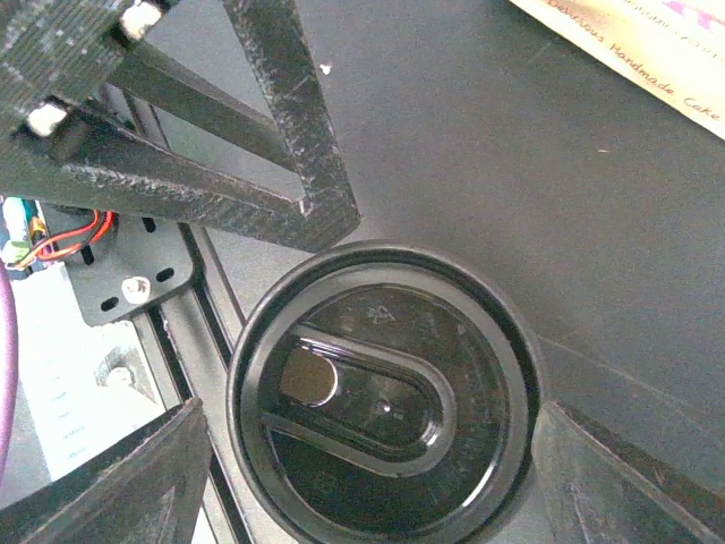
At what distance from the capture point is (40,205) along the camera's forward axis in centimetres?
26.4

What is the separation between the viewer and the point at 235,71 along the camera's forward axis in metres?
0.287

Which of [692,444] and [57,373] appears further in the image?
[57,373]

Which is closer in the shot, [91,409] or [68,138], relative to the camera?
[68,138]

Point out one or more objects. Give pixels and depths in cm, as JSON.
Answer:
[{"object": "black lid", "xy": [380, 396], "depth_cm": 11.3}]

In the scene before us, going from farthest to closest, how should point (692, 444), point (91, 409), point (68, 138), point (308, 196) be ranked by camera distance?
point (91, 409)
point (692, 444)
point (308, 196)
point (68, 138)

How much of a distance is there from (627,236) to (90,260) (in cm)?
30.7

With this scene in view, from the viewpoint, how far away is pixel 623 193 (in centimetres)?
24.3

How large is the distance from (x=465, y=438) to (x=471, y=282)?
1.58 inches

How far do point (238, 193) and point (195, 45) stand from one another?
0.821 ft

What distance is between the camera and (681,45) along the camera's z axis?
8.13 inches

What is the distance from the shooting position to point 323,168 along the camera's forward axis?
10.1 cm

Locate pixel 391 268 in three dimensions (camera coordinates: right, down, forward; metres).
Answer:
(0.009, -0.001, 0.116)

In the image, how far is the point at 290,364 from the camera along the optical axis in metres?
0.115

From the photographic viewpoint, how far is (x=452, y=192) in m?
0.254

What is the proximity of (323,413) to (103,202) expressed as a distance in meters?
0.070

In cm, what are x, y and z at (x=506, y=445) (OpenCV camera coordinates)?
(3.7, 4.2, 10.8)

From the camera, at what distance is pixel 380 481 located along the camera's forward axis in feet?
0.358
